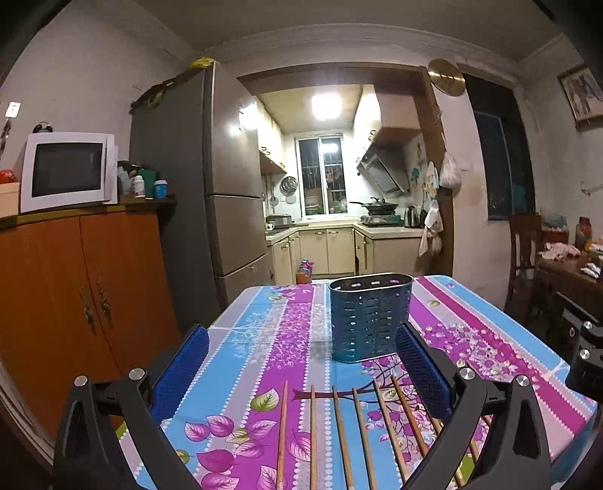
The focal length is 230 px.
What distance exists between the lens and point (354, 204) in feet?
12.024

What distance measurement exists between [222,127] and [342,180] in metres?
3.044

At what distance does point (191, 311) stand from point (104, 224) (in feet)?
1.974

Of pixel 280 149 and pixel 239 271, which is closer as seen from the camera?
pixel 239 271

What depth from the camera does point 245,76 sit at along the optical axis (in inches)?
53.40

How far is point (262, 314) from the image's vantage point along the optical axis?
627 mm

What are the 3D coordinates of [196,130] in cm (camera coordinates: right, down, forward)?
(-46.9, -56.9, 86.2)

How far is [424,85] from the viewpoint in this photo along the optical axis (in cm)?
122.7

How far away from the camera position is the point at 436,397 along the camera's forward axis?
6.5cm

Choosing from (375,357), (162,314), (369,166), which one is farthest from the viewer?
(369,166)

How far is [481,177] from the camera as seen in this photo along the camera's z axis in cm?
129.6

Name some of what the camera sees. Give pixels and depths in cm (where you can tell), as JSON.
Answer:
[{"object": "jars", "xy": [162, 190], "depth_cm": 83.6}, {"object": "microwave", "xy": [65, 172]}, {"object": "fridge", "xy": [196, 176], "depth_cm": 90.2}]

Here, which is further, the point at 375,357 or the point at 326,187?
the point at 326,187

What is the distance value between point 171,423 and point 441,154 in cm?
189.1

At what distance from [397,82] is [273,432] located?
7.286ft

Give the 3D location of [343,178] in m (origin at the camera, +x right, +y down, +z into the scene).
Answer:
(0.707, -1.310, 3.681)

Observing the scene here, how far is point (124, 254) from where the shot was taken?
67.4 cm

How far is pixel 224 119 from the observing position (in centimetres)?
93.3
